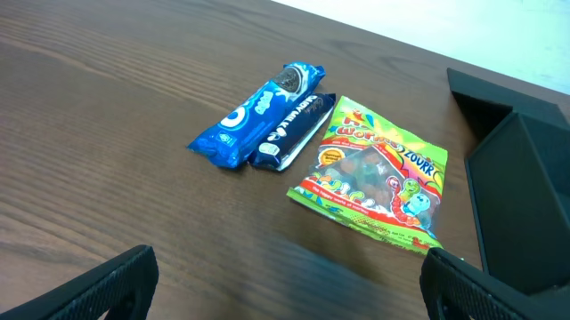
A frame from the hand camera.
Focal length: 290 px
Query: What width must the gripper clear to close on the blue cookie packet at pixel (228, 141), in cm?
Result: 3.7 cm
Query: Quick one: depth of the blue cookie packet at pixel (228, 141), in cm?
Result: 24.7 cm
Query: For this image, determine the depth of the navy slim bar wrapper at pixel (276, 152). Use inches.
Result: 10.4 in
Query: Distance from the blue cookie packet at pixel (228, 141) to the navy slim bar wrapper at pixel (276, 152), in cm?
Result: 4.5 cm
